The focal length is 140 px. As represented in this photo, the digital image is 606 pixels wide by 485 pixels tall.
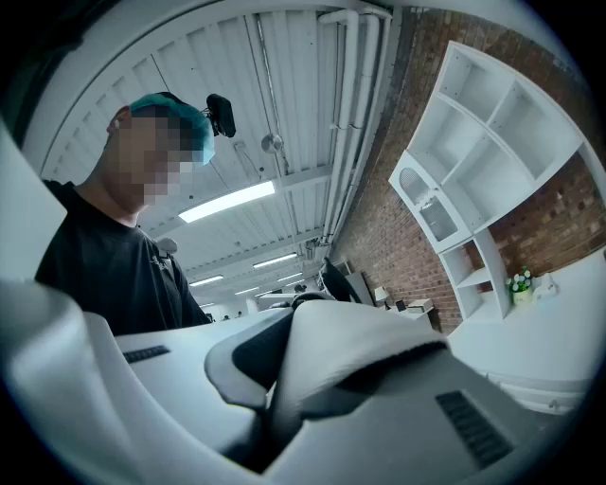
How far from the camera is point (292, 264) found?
4085 mm

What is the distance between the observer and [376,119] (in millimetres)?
1092

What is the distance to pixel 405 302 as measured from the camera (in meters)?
1.564

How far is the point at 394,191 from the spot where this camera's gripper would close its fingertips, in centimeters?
167.3

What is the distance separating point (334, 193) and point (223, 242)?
2.525m

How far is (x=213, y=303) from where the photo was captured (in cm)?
372.5

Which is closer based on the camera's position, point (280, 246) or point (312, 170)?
point (312, 170)

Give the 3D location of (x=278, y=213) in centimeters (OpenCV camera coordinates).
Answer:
(-45.2, -49.8, 271.0)

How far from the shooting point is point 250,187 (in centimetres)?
143.4

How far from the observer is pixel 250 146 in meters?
1.397

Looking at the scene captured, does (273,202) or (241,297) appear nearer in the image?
(273,202)

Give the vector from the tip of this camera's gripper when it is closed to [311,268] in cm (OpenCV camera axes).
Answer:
(29.9, 82.4, 413.5)

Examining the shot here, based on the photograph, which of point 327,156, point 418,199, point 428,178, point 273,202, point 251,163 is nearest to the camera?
point 428,178

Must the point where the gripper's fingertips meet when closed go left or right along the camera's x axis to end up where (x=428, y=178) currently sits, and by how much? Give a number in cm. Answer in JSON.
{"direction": "right", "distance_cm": 74.3}

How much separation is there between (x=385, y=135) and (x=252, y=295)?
4.571 meters

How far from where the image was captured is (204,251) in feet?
9.863

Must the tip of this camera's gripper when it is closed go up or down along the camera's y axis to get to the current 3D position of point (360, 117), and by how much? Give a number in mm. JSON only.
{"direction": "up", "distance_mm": 1157}

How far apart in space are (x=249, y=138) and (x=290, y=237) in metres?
2.644

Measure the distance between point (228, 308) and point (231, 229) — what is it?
2.572m

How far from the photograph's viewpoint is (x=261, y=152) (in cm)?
151.6

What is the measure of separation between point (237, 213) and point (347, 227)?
7.085 feet

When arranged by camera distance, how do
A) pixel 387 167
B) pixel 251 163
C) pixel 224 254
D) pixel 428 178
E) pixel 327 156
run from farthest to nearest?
pixel 224 254, pixel 327 156, pixel 251 163, pixel 387 167, pixel 428 178

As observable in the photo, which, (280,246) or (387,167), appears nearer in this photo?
(387,167)

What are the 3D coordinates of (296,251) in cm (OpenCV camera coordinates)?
(-15.2, 33.8, 397.9)

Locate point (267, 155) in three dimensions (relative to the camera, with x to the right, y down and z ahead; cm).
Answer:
(-42.3, -101.8, 157.4)

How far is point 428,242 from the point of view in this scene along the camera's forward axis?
3.499ft

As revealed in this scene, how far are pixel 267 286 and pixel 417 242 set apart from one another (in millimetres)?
3908
